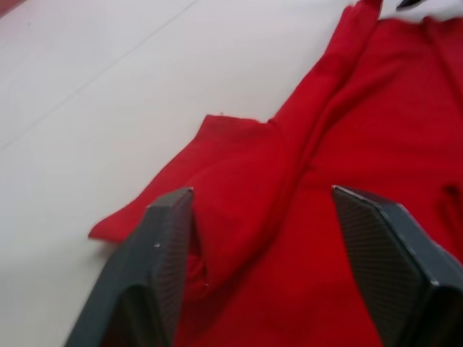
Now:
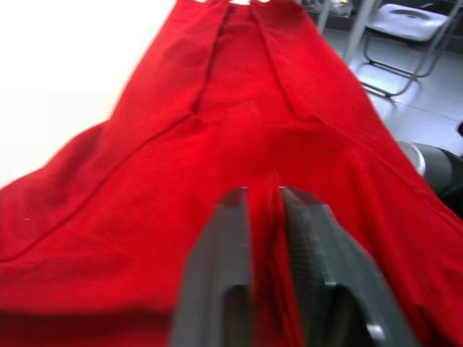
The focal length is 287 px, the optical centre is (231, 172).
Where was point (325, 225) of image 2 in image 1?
on the gripper
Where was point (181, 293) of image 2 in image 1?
on the gripper
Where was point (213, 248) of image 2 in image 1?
on the gripper
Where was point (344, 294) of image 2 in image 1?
on the gripper
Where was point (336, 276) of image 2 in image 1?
on the gripper
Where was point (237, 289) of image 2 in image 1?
on the gripper
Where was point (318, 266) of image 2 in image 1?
on the gripper
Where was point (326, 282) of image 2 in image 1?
on the gripper
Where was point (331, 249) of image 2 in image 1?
on the gripper
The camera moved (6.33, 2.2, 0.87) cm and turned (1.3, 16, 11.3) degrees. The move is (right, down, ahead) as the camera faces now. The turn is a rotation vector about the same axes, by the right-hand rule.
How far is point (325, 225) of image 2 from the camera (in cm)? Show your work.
In image 1: it moves with the camera, so can't triangulate
Depth ≈ 7.0 cm
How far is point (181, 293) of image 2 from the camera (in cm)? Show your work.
In image 1: it moves with the camera, so can't triangulate
Depth ≈ 5.8 cm
